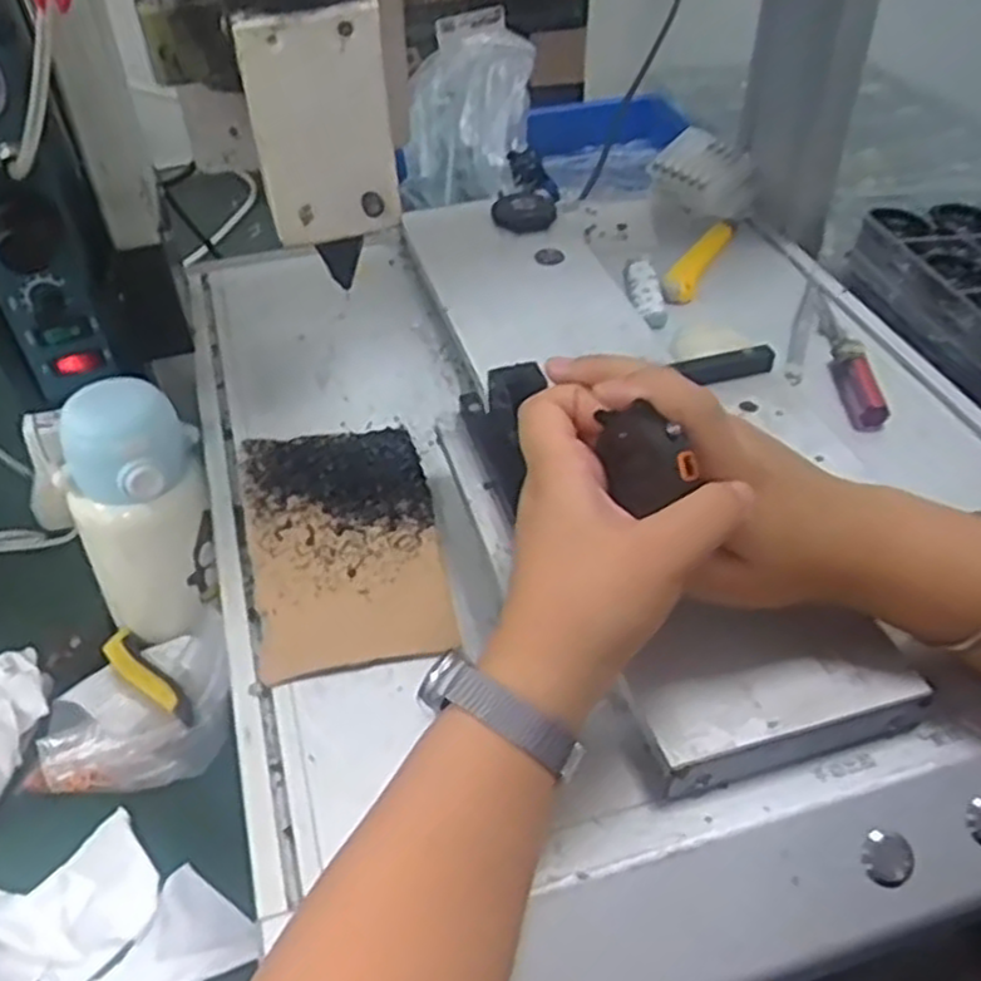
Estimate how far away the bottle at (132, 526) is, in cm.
57.4
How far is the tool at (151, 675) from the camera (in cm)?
57.3
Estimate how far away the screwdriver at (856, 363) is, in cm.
58.1
